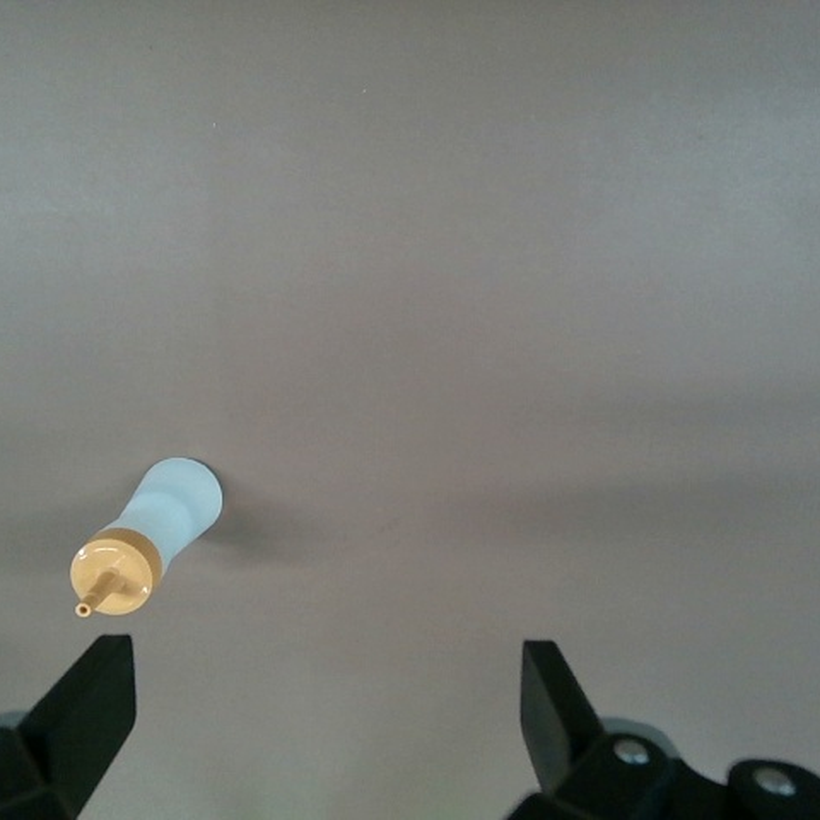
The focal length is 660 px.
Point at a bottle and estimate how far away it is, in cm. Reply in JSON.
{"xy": [173, 508], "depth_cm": 48.2}
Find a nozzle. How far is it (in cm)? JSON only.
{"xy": [108, 581], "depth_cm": 40.9}
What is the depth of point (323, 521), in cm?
57.5
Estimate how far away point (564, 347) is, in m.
0.543
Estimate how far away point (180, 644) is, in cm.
60.2
